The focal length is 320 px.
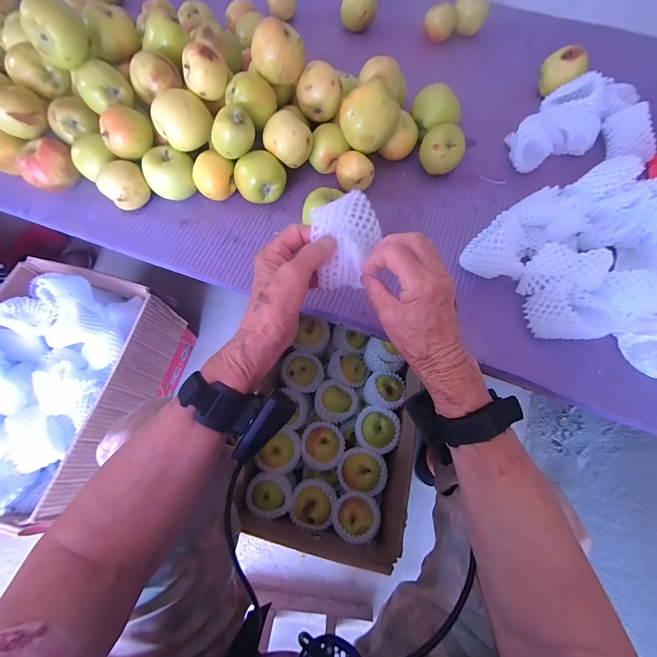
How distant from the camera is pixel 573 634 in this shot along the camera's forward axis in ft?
0.697

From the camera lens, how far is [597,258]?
14.13 inches

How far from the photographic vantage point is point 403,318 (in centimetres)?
27.0

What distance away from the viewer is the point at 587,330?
348 millimetres

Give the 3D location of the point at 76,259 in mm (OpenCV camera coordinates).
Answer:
(-657, -181, 843)

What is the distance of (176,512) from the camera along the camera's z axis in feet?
0.873

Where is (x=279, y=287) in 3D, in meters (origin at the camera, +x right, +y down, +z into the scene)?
(-0.041, -0.034, 0.271)

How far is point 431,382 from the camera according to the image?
0.276 meters

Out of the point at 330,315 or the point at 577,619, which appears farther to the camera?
the point at 330,315

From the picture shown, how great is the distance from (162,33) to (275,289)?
0.422 meters

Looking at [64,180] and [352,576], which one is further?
[352,576]

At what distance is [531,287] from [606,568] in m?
0.424

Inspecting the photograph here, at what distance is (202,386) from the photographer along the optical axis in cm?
26.2

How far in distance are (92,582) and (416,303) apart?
31.2 centimetres

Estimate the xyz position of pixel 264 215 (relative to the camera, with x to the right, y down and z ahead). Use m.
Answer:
(-0.091, -0.161, 0.460)

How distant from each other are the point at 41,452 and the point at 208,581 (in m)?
0.356

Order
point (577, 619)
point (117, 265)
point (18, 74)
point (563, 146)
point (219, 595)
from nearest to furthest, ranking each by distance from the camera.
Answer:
point (577, 619) < point (219, 595) < point (18, 74) < point (563, 146) < point (117, 265)

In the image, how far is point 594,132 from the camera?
487 millimetres

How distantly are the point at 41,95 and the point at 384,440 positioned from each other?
717 mm

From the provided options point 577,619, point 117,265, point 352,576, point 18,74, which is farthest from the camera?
point 117,265

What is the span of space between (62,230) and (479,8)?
793 millimetres

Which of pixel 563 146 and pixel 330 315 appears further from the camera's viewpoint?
pixel 563 146

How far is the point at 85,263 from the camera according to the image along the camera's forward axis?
857 mm
